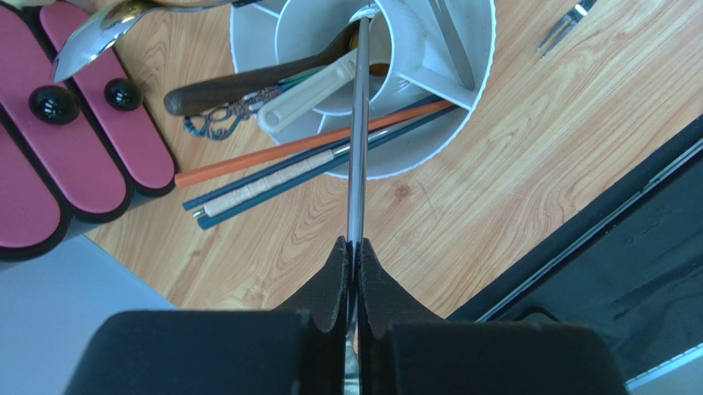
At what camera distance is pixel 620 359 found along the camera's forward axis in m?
0.311

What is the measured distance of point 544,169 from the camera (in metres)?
0.276

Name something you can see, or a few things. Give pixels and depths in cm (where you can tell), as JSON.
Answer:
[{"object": "white ceramic spoon", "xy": [305, 99], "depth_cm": 16.7}, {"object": "round white holder", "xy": [462, 123]}, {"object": "brown-handled spoon", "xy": [223, 90], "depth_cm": 14.6}, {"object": "silver utensil", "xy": [357, 148], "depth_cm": 13.1}]

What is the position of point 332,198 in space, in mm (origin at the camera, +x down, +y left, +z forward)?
(-3, 23, 345)

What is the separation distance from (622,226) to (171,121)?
42.1 centimetres

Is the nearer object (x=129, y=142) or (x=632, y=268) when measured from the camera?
(x=632, y=268)

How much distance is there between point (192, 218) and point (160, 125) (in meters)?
0.109

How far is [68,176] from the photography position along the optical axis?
28.5 centimetres

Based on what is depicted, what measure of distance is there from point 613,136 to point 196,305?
0.494 m

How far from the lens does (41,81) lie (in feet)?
0.935

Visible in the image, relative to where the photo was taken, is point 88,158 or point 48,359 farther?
point 48,359

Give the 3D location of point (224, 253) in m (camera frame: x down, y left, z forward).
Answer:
(0.061, 0.155, 0.420)

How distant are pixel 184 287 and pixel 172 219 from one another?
0.103 meters

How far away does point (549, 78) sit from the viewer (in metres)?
0.251

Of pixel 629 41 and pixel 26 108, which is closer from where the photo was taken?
pixel 629 41

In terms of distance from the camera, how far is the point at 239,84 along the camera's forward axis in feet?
0.498

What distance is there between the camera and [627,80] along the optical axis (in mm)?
237

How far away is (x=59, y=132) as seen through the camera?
0.940 feet
